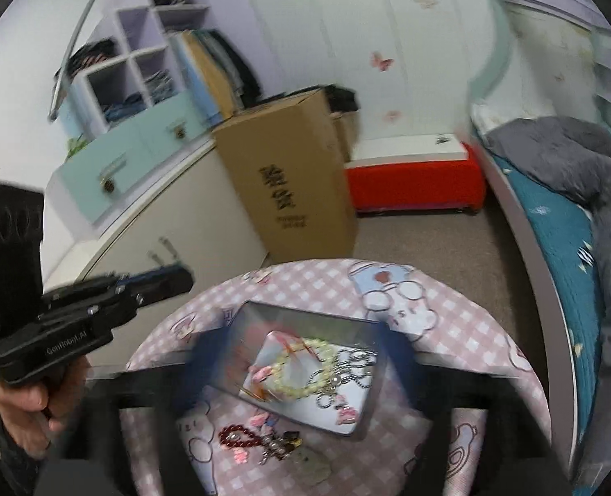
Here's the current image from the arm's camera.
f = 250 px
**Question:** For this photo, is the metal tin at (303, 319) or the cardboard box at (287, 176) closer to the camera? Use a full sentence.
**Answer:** Of the cardboard box at (287, 176) and the metal tin at (303, 319), the one nearer the lens is the metal tin.

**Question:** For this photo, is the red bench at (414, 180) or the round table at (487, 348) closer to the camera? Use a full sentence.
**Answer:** Of the round table at (487, 348) and the red bench at (414, 180), the one nearer the lens is the round table.

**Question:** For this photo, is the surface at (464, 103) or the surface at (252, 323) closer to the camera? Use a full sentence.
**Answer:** Of the surface at (252, 323) and the surface at (464, 103), the one nearer the lens is the surface at (252, 323).

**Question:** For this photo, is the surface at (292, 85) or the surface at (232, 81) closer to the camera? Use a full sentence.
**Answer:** Of the surface at (232, 81) and the surface at (292, 85), the one nearer the lens is the surface at (232, 81).

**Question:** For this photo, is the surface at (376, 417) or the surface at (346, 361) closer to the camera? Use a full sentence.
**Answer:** Of the surface at (346, 361) and the surface at (376, 417), the one nearer the lens is the surface at (376, 417).

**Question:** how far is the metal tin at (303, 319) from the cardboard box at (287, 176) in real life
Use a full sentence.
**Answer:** Taking depth into account, the cardboard box at (287, 176) and the metal tin at (303, 319) are 34in apart.

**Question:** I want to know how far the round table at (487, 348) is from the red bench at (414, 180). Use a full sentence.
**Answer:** From the round table at (487, 348) to the red bench at (414, 180) it is 46in.

